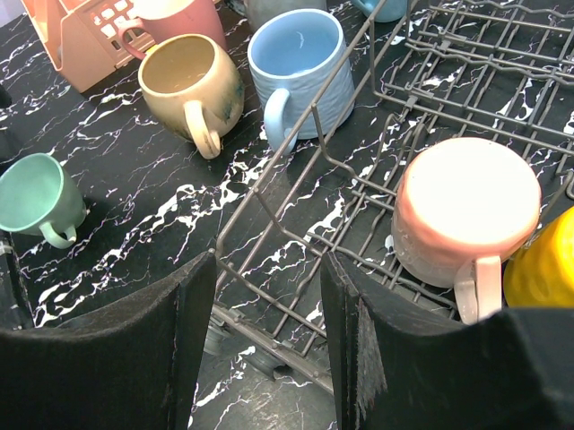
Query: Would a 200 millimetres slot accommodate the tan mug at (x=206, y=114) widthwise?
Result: yes
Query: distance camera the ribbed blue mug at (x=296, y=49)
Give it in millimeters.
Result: 367 millimetres
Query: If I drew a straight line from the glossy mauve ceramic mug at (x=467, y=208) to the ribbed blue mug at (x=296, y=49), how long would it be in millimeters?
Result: 253 millimetres
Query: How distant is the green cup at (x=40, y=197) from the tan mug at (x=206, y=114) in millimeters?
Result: 227 millimetres
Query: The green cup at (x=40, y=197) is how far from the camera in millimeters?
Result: 402 millimetres
